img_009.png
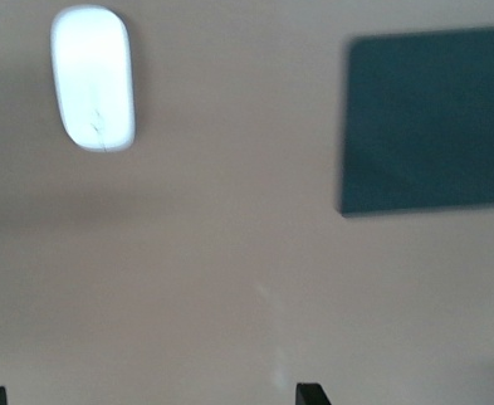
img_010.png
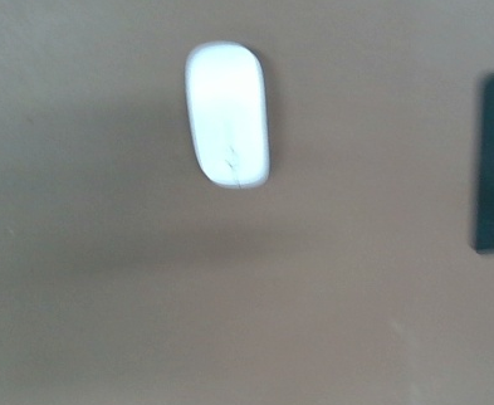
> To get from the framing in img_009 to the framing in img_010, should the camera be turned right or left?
left
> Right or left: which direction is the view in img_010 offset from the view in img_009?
left
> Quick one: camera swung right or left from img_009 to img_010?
left
